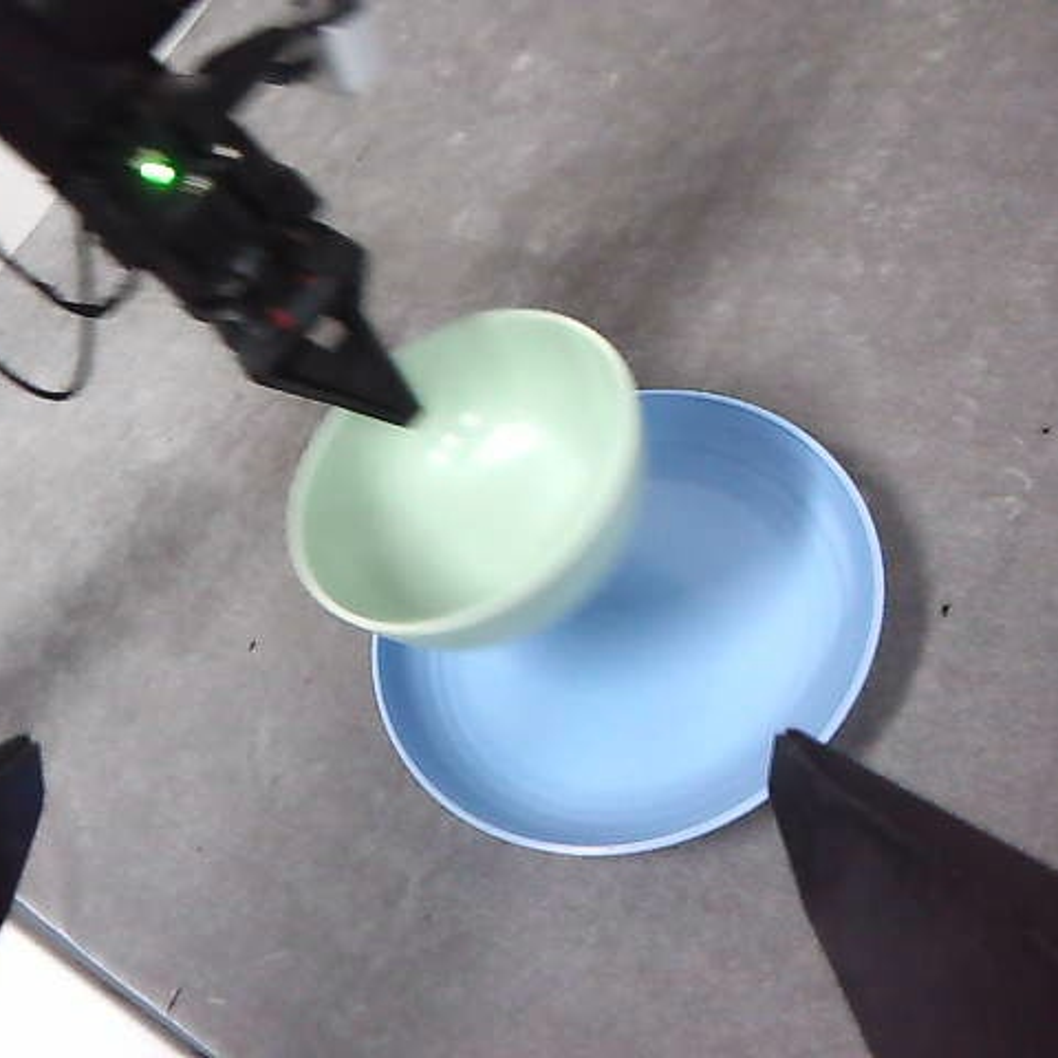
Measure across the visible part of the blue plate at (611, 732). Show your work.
Physical size ≈ 18.7 cm
Edge pixels: (464, 816), (842, 469)
Size in pixels = √((842 − 464)² + (816 − 469)²) = 513 px
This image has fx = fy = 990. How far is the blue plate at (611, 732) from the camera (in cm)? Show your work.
Depth = focal length × physical size ÷ size in pixels = 990 × 18.7 ÷ 513 = 36.1 cm
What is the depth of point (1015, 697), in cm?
32.3
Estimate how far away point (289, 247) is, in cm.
35.2
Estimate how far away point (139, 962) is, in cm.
41.8
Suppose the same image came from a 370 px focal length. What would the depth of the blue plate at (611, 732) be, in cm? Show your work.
Depth = focal length × physical size ÷ size in pixels = 370 × 18.7 ÷ 513 = 13.5 cm
